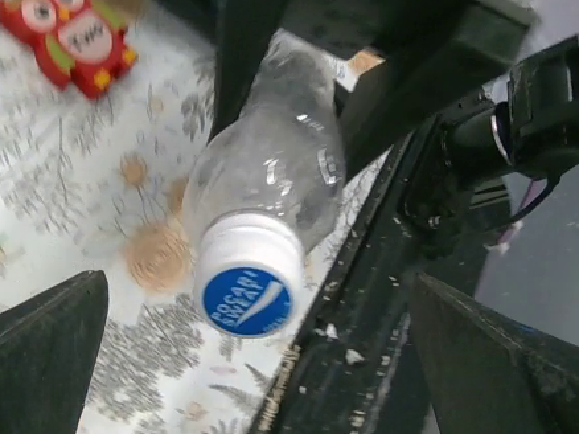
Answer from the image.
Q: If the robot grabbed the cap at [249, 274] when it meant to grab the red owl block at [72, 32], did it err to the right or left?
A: right
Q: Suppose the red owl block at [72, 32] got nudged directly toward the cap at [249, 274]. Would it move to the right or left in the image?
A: right
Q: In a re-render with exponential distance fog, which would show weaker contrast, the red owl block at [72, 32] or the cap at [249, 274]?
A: the red owl block
